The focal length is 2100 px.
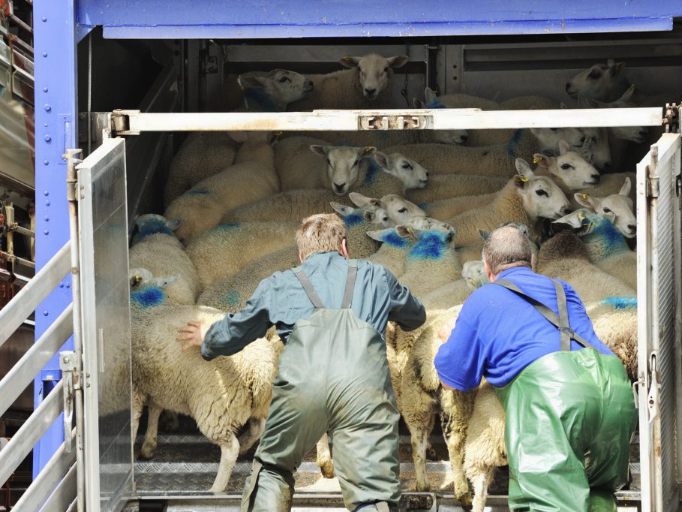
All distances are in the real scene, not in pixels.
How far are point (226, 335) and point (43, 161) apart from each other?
1865 millimetres

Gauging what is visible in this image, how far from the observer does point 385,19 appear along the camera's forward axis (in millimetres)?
12445

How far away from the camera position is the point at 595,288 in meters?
14.4

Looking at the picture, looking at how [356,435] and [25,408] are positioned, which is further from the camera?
[25,408]

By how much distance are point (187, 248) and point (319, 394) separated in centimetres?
695

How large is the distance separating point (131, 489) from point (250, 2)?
2.97 meters

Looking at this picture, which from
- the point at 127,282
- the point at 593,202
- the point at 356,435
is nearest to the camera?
the point at 356,435

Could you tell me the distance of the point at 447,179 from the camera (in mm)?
18812

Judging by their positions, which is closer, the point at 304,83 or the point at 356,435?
the point at 356,435

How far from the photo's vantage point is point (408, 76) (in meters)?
21.5

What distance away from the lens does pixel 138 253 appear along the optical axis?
52.2 feet

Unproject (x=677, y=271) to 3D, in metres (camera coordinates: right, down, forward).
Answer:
(1.89, 0.09, 11.84)

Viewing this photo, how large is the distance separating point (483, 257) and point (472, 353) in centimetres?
76

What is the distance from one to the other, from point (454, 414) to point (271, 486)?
2066 mm

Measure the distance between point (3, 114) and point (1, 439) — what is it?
95.2 inches

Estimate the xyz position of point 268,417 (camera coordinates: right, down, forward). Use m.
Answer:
(-0.36, 0.80, 10.40)

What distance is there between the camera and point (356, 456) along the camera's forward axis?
32.9 ft

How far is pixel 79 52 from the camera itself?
15.9 m

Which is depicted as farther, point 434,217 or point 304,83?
point 304,83

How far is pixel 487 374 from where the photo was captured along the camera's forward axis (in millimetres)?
10656

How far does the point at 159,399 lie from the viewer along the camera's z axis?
1306cm

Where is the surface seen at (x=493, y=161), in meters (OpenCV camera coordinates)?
(1.41, -0.88, 19.47)

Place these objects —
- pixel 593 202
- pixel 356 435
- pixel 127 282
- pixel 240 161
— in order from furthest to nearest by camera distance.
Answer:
1. pixel 240 161
2. pixel 593 202
3. pixel 127 282
4. pixel 356 435
